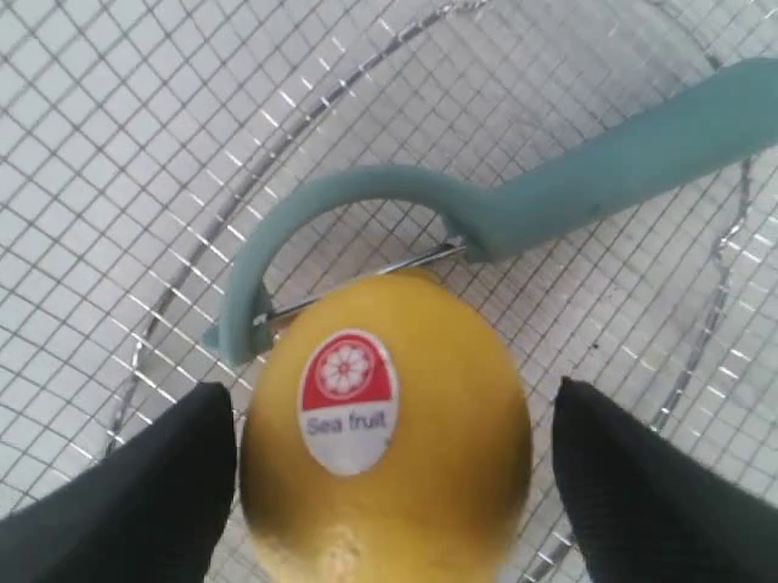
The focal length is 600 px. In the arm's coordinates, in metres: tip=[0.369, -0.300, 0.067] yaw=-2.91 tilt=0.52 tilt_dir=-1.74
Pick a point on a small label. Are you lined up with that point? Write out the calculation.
Small label: pixel (349, 388)
Spot straight below the gripper: (395, 424)
Error right in the picture ≈ -0.011 m
Error up in the picture ≈ 0.009 m
Picture right, in the arm's axes = (cos(yaw), sin(yaw)) = (cos(-2.91), sin(-2.91)) = (-0.973, -0.230)
Picture up, in the arm's axes = (-sin(yaw), cos(yaw)) = (0.230, -0.973)
Move = error right * picture right + error up * picture up = -0.011 * (-0.973, -0.230) + 0.009 * (0.230, -0.973) = (0.013, -0.006) m
New position = tip + move = (0.369, -0.300) + (0.013, -0.006) = (0.382, -0.306) m
Length of the move = sqrt(0.013^2 + (-0.006)^2) = 0.014 m
Lined up (within 0.02 m)? 0.014 < 0.02, so yes
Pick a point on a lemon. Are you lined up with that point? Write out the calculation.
Lemon: pixel (387, 446)
Spot straight below the gripper: (395, 424)
Error right in the picture ≈ -0.006 m
Error up in the picture ≈ -0.001 m
Picture right, in the arm's axes = (cos(yaw), sin(yaw)) = (cos(-2.91), sin(-2.91)) = (-0.973, -0.230)
Picture up, in the arm's axes = (-sin(yaw), cos(yaw)) = (0.230, -0.973)
Move = error right * picture right + error up * picture up = -0.006 * (-0.973, -0.230) + (-0.001) * (0.230, -0.973) = (0.006, 0.002) m
New position = tip + move = (0.369, -0.300) + (0.006, 0.002) = (0.375, -0.298) m
Length of the move = sqrt(0.006^2 + 0.002^2) = 0.006 m
Lined up (within 0.02 m)? 0.006 < 0.02, so yes
